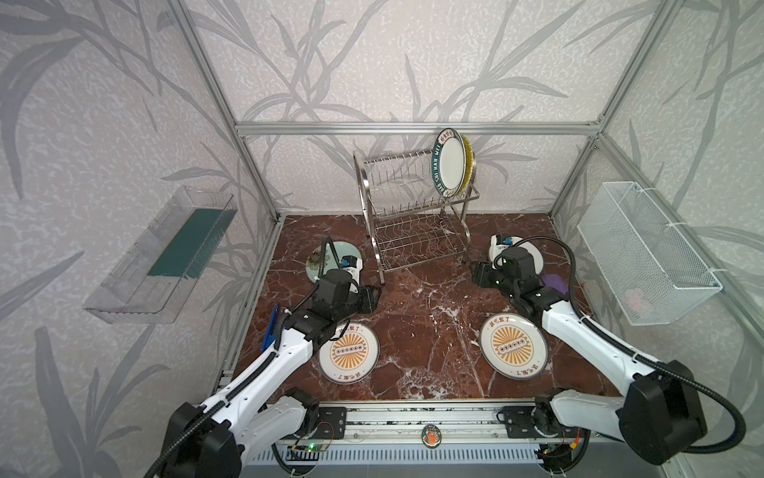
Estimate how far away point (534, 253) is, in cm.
109.0
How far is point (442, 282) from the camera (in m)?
1.03
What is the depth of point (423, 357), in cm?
86.4
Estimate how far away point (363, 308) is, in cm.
72.3
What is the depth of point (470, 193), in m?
0.91
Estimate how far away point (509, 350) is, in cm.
87.4
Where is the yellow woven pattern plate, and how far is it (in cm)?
(471, 168), 80.8 cm
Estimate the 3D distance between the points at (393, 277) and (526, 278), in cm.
50.6
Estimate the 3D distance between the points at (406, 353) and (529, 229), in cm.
71.0
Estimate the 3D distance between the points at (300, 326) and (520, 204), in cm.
104.8
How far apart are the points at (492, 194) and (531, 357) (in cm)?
65.4
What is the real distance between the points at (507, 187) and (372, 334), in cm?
78.5
